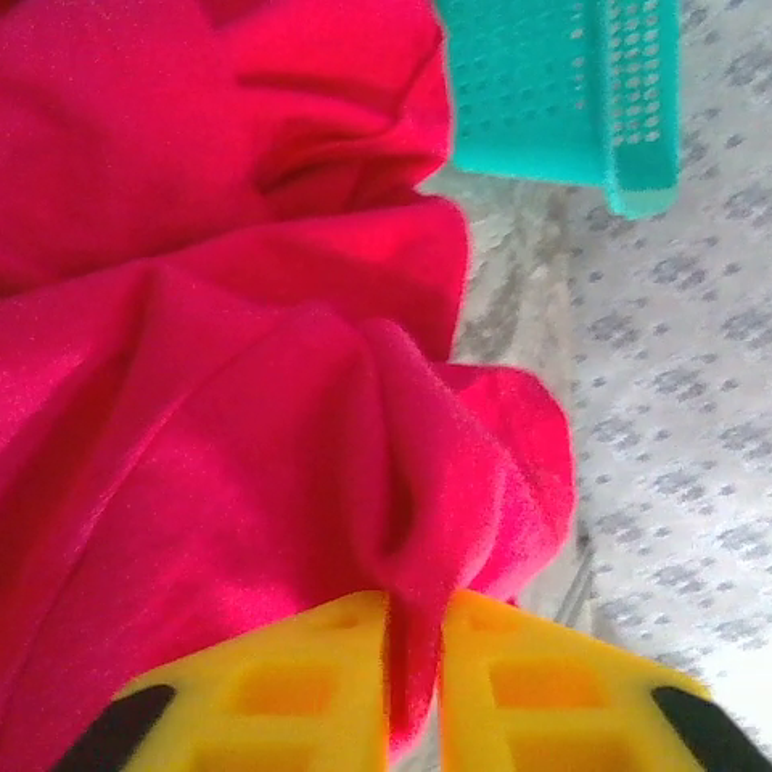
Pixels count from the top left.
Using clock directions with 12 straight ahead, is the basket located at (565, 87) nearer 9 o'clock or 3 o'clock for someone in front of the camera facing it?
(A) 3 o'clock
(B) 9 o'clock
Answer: B
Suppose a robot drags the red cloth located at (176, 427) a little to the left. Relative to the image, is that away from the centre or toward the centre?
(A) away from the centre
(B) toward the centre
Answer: A
